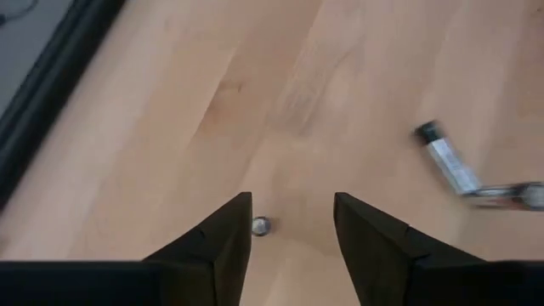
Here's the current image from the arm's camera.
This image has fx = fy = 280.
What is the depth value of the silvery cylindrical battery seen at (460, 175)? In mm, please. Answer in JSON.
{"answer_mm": 168}

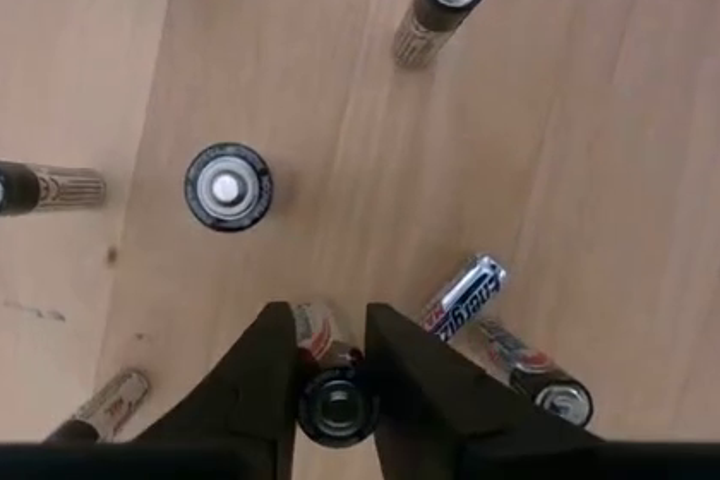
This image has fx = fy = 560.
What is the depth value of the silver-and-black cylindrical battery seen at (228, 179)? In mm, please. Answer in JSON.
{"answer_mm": 85}

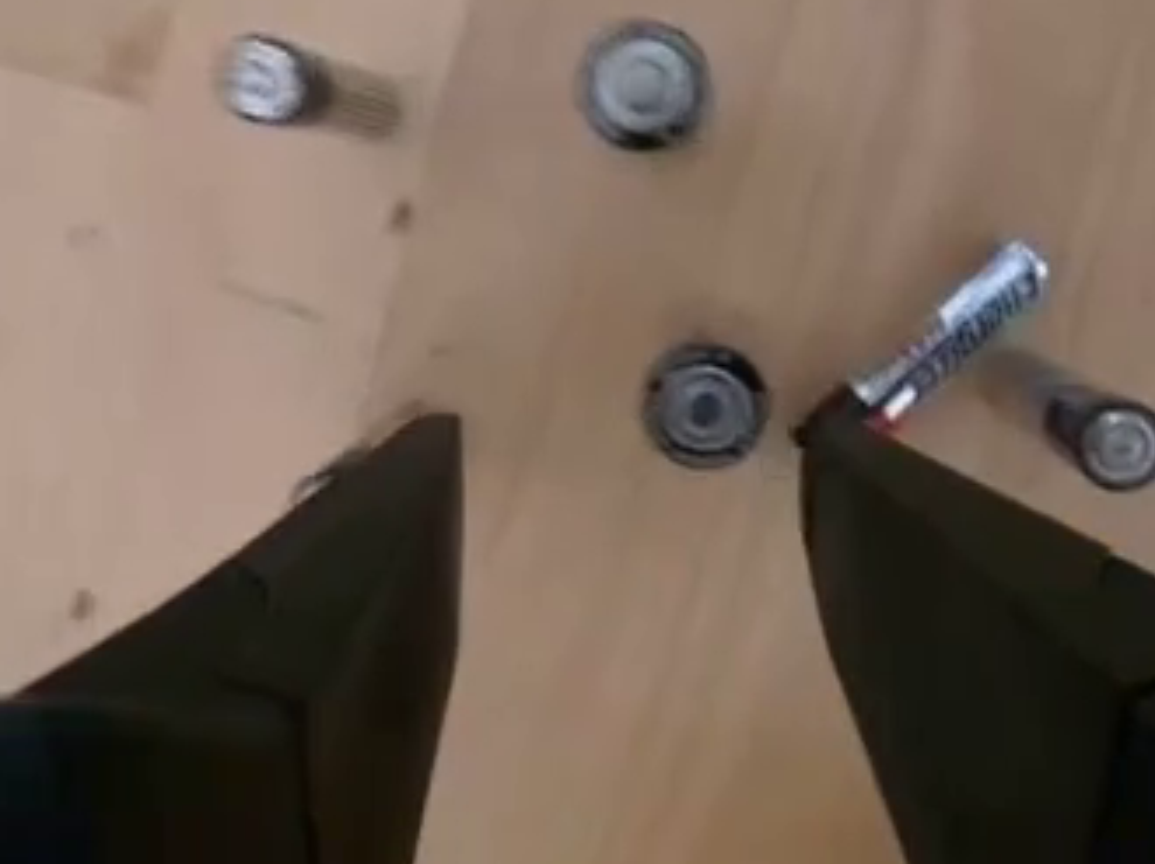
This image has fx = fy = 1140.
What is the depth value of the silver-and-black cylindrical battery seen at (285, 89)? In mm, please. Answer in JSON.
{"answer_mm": 130}

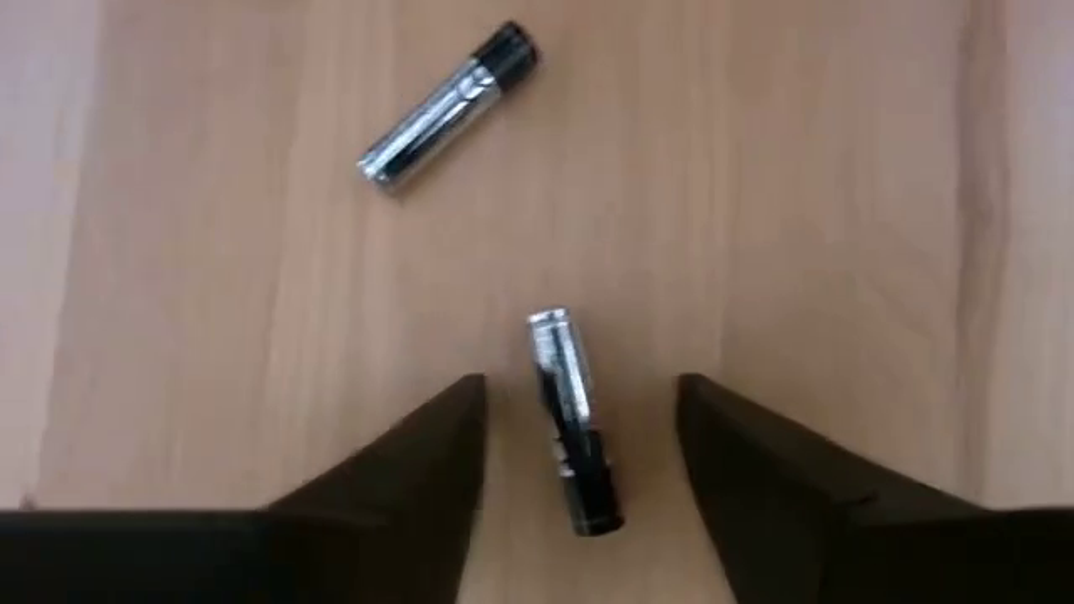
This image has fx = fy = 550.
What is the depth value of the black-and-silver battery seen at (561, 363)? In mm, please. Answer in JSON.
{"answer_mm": 106}

